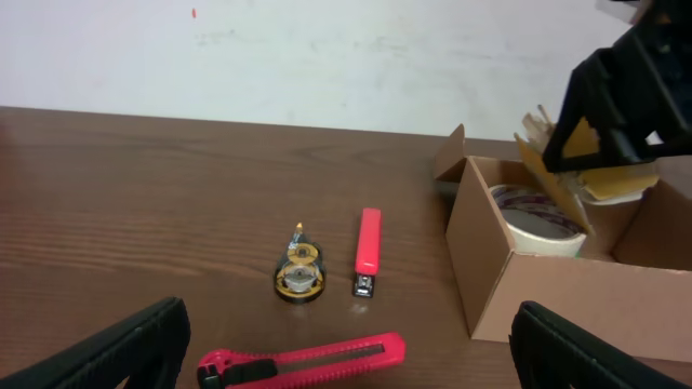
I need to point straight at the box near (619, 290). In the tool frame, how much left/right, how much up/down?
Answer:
right: 18.5 cm / down: 9.0 cm
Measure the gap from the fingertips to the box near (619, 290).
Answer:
roughly 23.6 cm
